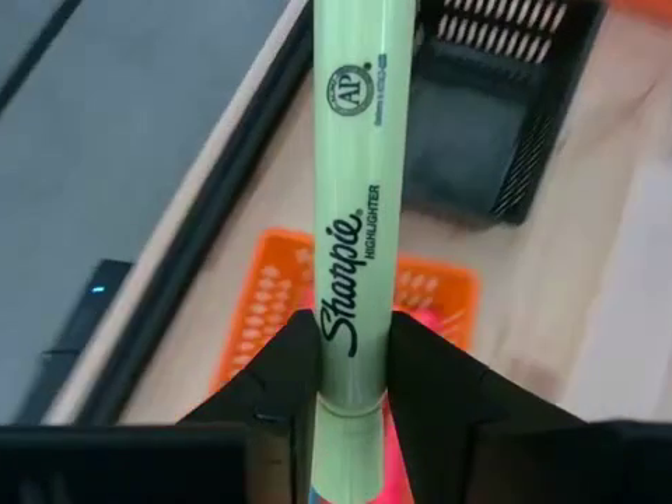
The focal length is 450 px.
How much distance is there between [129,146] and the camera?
137.0cm

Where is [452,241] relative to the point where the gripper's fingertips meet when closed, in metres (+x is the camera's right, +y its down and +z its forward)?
(0.067, -0.027, 0.174)

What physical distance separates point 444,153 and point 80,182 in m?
1.356

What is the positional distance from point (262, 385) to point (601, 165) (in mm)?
292

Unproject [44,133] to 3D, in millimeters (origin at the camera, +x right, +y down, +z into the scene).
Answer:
(-951, -386, 1422)

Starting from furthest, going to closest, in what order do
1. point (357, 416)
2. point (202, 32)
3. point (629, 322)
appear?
point (202, 32) → point (629, 322) → point (357, 416)

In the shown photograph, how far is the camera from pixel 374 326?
0.092 m

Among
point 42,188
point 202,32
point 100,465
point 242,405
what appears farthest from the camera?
point 202,32

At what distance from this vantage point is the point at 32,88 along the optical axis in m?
1.491

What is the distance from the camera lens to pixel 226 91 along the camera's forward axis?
1400mm

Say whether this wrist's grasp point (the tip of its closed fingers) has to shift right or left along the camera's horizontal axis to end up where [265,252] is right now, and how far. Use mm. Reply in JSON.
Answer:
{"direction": "left", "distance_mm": 42}

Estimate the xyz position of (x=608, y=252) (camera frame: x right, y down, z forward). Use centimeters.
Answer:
(15.9, 0.0, 27.2)

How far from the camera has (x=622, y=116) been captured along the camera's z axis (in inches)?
11.76

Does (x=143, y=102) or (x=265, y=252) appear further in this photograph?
(x=143, y=102)

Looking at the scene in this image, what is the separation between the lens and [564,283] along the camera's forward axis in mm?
269

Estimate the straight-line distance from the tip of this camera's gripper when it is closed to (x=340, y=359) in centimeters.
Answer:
1.7

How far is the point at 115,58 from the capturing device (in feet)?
4.905

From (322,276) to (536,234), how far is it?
22.7 centimetres

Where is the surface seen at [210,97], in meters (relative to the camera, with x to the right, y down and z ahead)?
(-0.392, -0.483, 1.399)

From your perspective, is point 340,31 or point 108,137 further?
point 108,137

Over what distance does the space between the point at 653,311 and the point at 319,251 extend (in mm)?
249

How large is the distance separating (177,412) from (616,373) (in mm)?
249

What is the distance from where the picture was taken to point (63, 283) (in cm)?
124.4

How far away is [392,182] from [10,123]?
5.920 feet

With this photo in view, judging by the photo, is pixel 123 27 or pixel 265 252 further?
pixel 123 27

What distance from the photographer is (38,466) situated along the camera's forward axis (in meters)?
0.035

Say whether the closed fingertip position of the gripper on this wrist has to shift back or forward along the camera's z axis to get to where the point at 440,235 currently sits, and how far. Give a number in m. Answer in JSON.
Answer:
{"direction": "forward", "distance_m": 0.176}
